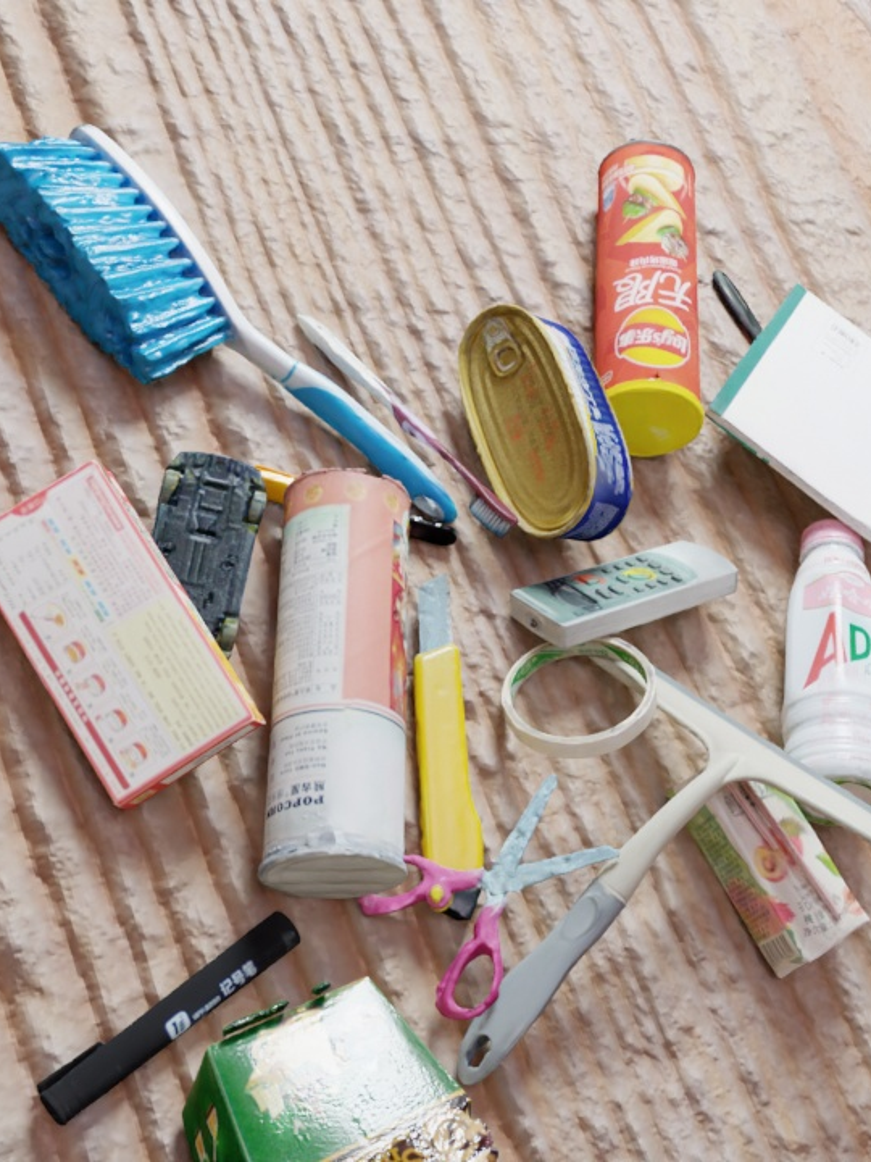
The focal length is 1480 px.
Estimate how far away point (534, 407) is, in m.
0.855
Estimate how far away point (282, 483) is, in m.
0.829
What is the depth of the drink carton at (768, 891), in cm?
83.4
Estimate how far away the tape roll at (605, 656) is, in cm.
82.0
